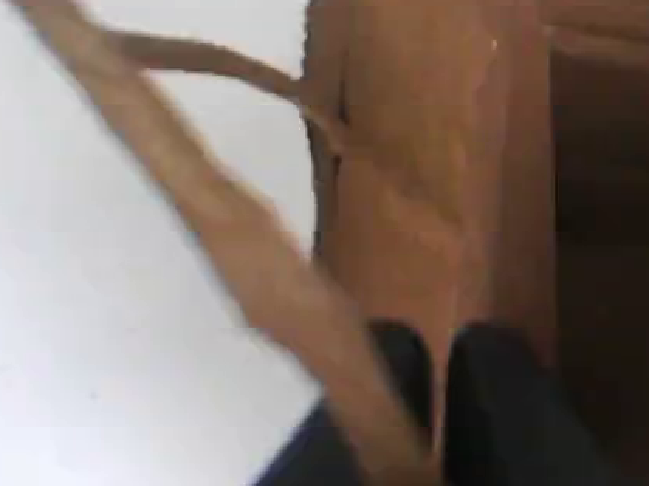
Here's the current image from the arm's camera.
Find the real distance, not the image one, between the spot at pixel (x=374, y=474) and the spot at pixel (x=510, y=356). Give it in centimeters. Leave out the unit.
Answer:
2.2
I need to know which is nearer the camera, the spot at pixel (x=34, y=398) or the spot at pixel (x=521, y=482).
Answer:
spot at pixel (x=521, y=482)
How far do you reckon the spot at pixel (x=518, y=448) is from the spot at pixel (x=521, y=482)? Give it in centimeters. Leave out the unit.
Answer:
0.4
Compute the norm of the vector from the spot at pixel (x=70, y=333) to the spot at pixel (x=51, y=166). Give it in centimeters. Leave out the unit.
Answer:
6.1
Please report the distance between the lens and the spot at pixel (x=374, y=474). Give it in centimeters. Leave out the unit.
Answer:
9.1
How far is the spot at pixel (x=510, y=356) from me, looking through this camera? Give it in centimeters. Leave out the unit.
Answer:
10.9
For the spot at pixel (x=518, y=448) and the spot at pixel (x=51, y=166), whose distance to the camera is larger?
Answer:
spot at pixel (x=51, y=166)
